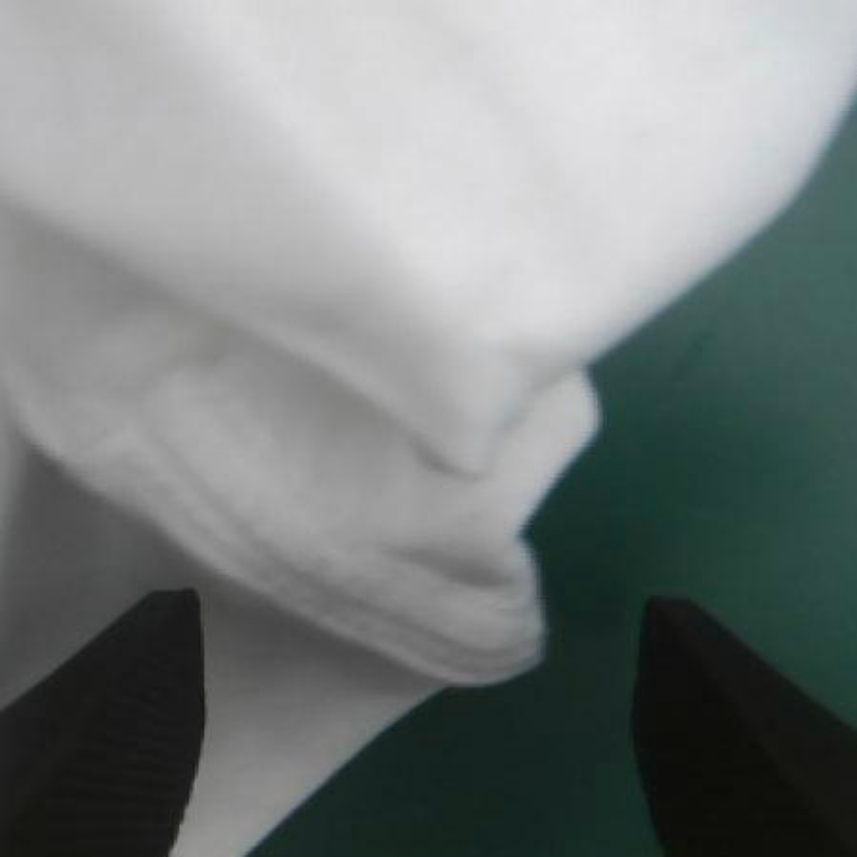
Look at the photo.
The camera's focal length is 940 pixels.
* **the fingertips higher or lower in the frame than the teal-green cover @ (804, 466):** lower
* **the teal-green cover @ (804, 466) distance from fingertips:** 60 millimeters
